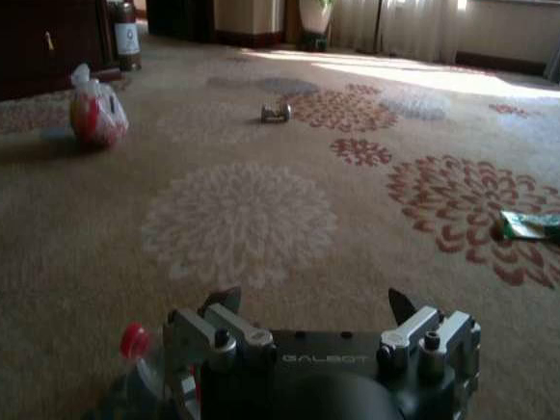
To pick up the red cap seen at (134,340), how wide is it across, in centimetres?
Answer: 4 cm.
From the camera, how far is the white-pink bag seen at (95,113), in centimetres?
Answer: 86 cm.
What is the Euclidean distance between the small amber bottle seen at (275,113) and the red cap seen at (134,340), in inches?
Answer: 37 in.
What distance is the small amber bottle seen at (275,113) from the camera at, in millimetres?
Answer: 1234 mm.
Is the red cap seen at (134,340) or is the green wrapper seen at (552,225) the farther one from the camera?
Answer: The green wrapper.
